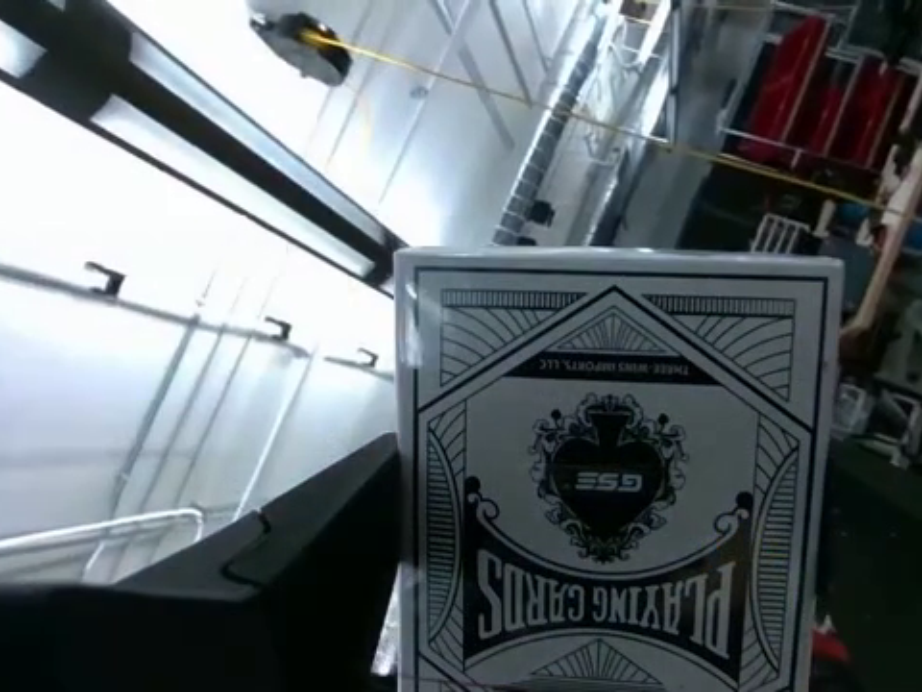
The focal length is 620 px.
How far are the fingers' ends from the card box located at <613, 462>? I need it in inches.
Around 0.5 inches, I'd say.
